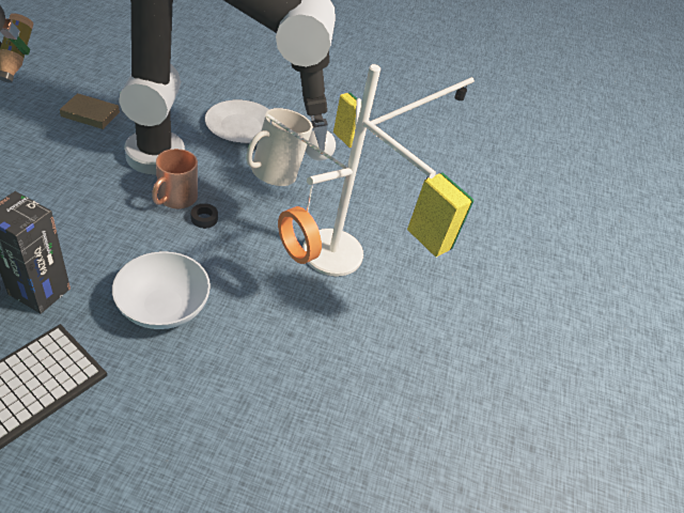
Operator: Is the mug at pixel 175,184 nearer the camera than point 84,123, or is it the reverse?
Robot: the mug at pixel 175,184
Operator: Would you say point 297,278 is behind point 451,74, depth-wise, from the camera's view?
Robot: no
Operator: Compute the depth of the sponge at pixel 345,119 in camera coordinates. Use feet.
Robot: 3.7 feet
Operator: Point 297,278 from the sponge at pixel 345,119, distance? Use feet.
Robot: 1.0 feet
Operator: Could you figure out which of point 601,330 and point 623,212 is farther away?
Robot: point 623,212
Operator: How far does the camera sit from point 560,253? Use feet.
Robot: 4.5 feet
